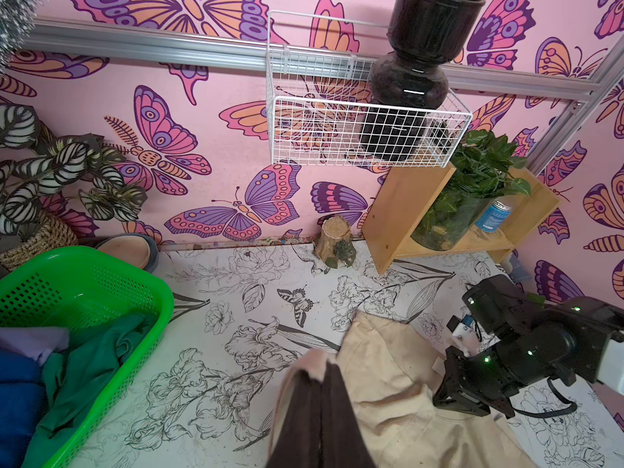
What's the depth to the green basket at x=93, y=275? Roughly 509mm
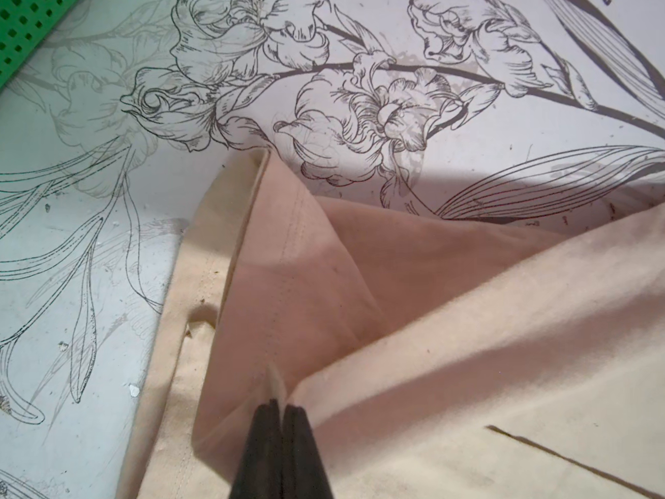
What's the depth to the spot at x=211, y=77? Roughly 183mm
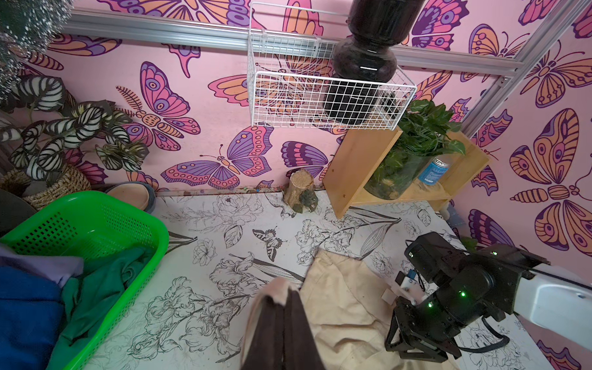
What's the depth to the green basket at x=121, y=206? Roughly 460mm
